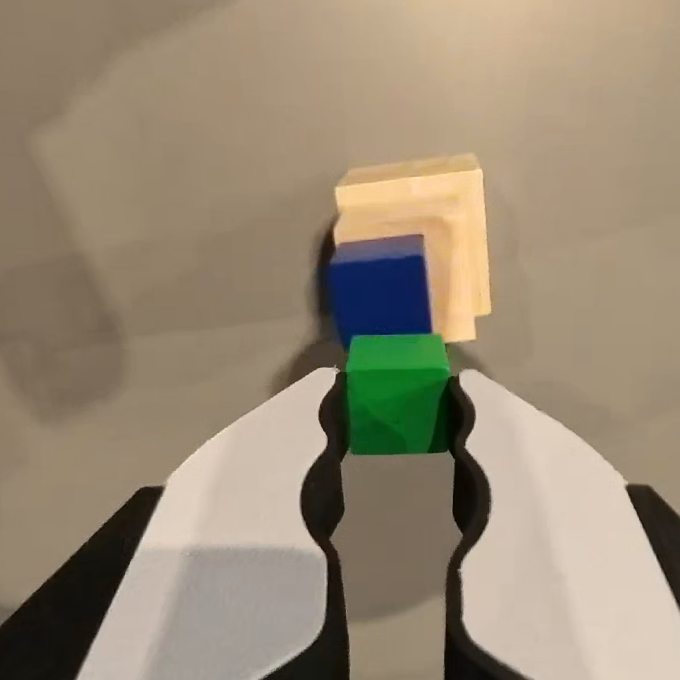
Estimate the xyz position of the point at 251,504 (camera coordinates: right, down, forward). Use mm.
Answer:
(-12, 24, 90)

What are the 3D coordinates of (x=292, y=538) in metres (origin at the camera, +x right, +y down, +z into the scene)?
(-0.006, 0.027, 0.083)

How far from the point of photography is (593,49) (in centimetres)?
24.3

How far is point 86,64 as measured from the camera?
270 mm

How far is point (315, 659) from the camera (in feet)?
0.221

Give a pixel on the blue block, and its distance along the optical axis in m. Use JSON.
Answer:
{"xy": [380, 296], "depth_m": 0.169}

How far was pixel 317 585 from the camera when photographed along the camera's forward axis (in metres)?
0.076

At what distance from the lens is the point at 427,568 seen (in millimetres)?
340

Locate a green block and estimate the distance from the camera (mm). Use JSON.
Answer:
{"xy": [395, 394], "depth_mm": 125}

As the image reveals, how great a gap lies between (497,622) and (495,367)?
232mm

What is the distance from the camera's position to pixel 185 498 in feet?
0.305

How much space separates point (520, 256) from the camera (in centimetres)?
27.3

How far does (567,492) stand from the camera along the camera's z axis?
8.7 centimetres
